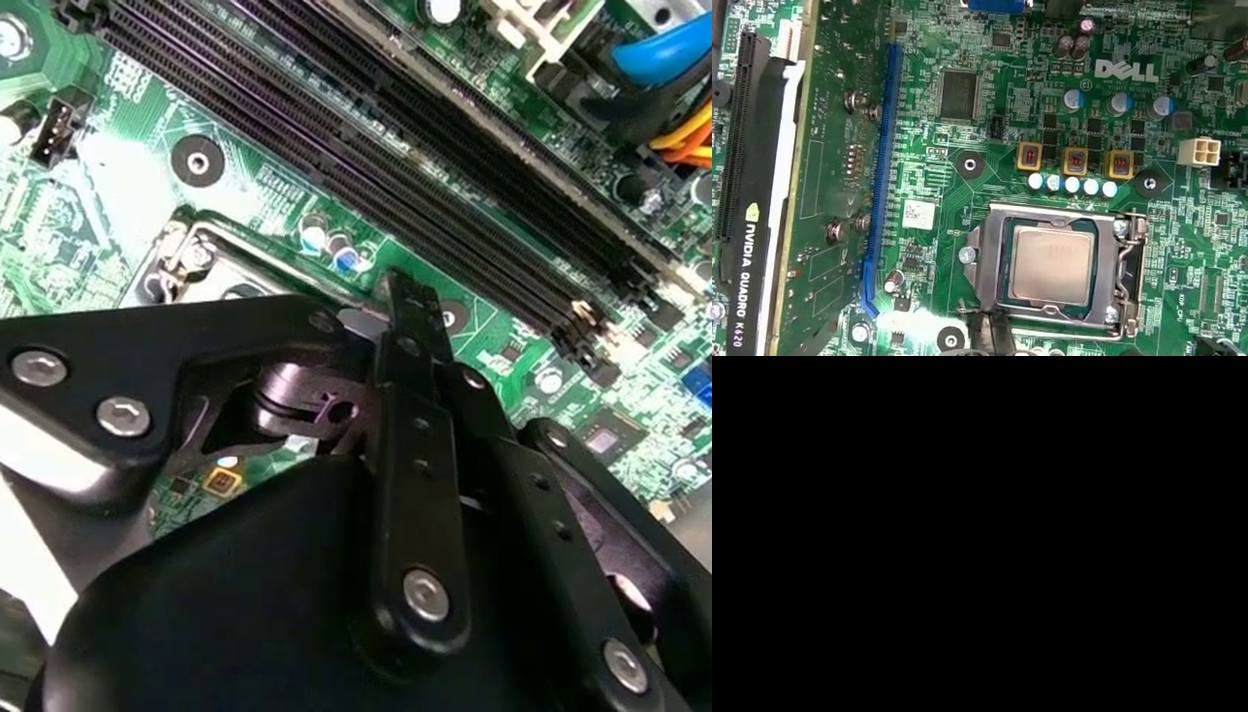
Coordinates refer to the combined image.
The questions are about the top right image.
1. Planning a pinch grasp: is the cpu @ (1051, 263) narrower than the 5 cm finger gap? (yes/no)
yes
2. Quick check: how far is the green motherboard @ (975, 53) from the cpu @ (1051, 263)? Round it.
About 9 cm, straight-line.
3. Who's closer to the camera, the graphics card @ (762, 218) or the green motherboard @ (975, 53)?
the graphics card
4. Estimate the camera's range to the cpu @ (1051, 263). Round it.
Close to 16 cm.
